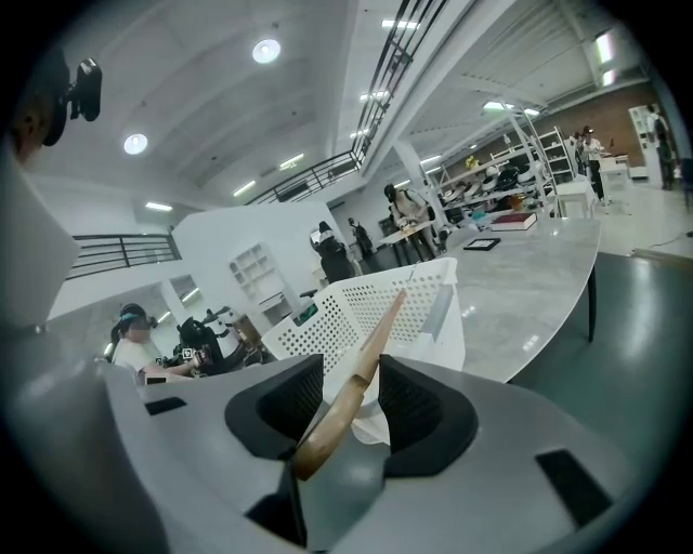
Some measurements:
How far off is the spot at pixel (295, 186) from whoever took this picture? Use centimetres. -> 463.2 cm
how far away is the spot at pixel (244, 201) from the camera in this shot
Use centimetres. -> 451.9 cm
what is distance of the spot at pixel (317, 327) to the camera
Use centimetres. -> 42.3 cm
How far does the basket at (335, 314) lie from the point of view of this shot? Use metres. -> 0.459 m
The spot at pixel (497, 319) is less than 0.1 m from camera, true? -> no
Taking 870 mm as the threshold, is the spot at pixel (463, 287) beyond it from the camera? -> no
